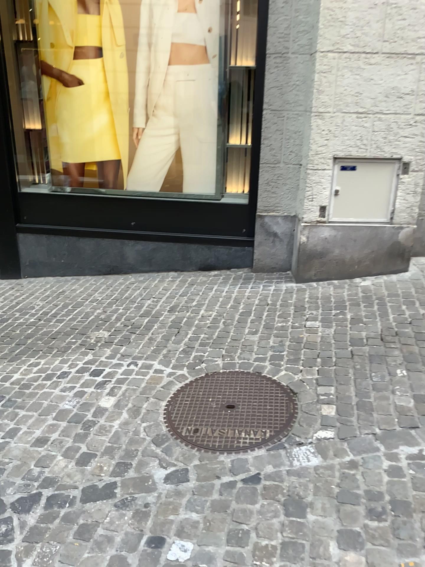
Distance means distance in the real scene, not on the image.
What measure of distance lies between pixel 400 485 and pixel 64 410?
1.77 m

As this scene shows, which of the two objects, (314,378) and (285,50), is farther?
(285,50)

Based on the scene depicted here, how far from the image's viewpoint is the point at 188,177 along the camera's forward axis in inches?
179

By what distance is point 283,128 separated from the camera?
4.08 m

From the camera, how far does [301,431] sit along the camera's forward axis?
2332 mm

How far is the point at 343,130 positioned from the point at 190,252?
1.81m

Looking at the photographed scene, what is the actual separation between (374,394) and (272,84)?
2740 millimetres

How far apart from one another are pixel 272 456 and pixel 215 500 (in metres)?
0.37

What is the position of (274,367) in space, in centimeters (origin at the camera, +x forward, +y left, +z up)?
(292, -39, -56)

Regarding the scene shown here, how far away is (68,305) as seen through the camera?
4.15 meters

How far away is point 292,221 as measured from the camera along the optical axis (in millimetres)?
4301

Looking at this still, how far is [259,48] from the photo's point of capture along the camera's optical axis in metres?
3.98

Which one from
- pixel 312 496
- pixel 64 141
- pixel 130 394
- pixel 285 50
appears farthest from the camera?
pixel 64 141

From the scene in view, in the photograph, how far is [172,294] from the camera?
13.8 ft

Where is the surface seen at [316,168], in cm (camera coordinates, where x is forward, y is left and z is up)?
(384, -86, 89)

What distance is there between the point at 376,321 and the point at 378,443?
122 cm

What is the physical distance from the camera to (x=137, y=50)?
423cm

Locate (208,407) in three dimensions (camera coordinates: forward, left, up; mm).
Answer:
(2594, 20, -720)

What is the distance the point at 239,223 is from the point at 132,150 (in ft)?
4.09

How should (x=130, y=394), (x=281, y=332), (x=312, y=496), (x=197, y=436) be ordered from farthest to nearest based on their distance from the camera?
(x=281, y=332)
(x=130, y=394)
(x=197, y=436)
(x=312, y=496)

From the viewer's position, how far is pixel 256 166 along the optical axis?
4305 millimetres

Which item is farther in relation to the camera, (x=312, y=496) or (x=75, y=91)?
(x=75, y=91)

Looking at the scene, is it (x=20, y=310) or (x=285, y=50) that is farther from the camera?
(x=20, y=310)
